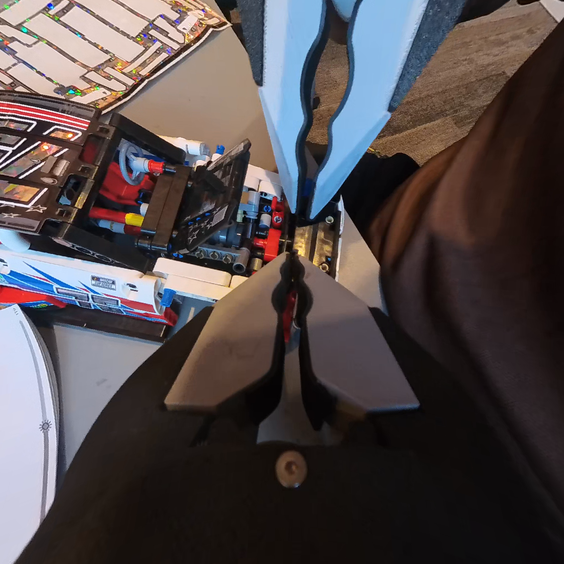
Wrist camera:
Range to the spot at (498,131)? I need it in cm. about 16.0 cm
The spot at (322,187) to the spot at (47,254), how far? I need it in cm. about 14.1 cm
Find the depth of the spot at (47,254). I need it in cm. about 13.7 cm
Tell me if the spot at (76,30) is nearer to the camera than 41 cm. yes
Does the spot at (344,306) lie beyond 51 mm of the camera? yes
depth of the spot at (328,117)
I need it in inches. about 45.1 in
